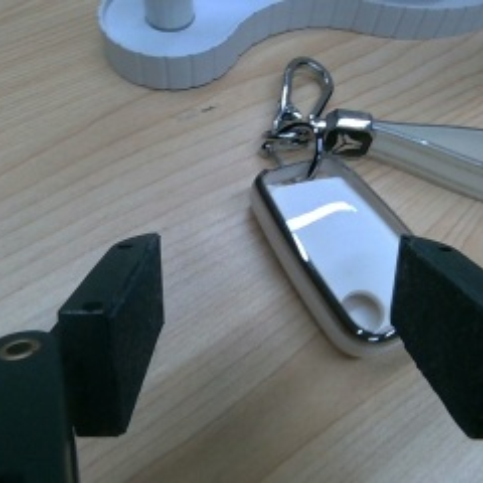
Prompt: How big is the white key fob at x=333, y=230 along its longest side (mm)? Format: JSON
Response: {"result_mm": 62}

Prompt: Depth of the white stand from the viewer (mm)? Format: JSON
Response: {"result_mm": 172}

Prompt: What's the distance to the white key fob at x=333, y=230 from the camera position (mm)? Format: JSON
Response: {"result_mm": 137}

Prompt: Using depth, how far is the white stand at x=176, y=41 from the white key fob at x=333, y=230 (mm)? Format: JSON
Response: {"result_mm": 100}

